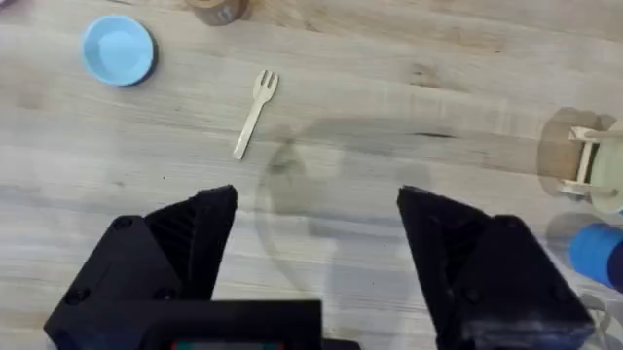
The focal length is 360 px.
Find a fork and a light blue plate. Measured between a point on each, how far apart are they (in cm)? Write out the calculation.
Fork: at (267, 81), depth: about 42.5 cm
Light blue plate: at (118, 43), depth: about 41.1 cm
Gap across the image: about 17.5 cm
Depth gap = 42.5 - 41.1 = 1.4 cm
Distance = sqrt(gap across the image^2 + depth gap^2) = sqrt(17.5^2 + 1.4^2) = 17.6 cm
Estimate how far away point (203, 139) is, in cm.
42.9
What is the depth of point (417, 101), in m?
0.44
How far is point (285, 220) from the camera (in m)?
0.44
